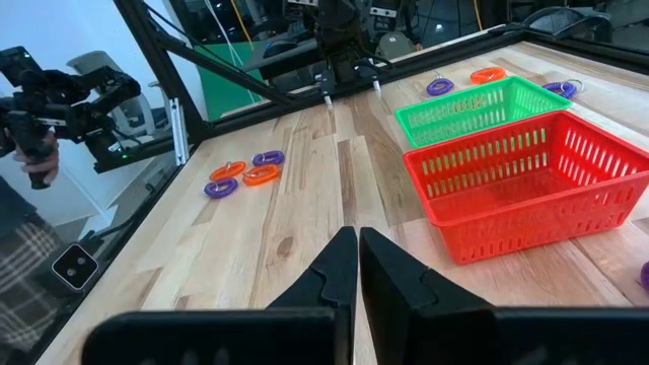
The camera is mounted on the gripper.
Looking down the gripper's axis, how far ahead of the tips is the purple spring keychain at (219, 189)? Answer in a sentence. For the fingertips to be even with the purple spring keychain at (219, 189), the arm must advance 0.384 m.
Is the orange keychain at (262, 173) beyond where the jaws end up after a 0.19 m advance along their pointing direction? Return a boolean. true
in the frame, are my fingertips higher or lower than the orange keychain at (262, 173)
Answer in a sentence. In the frame, the fingertips appear lower than the orange keychain at (262, 173).
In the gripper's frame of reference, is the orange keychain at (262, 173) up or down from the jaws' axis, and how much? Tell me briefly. The gripper should go 0.111 m down.
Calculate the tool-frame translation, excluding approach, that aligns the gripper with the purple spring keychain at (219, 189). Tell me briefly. Shift 0.180 m to the left and 0.133 m down.
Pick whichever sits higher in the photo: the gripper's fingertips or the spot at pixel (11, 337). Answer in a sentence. The gripper's fingertips are higher in the photo.
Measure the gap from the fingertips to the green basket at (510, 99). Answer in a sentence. The straight-line distance between the gripper tips and the green basket at (510, 99) is 0.375 m.
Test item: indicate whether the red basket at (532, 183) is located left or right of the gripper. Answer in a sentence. To bring the tool in line with the red basket at (532, 183), nudge it right.
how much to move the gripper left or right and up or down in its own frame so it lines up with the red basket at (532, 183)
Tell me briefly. You'd move 0.190 m to the right and 0.055 m down.
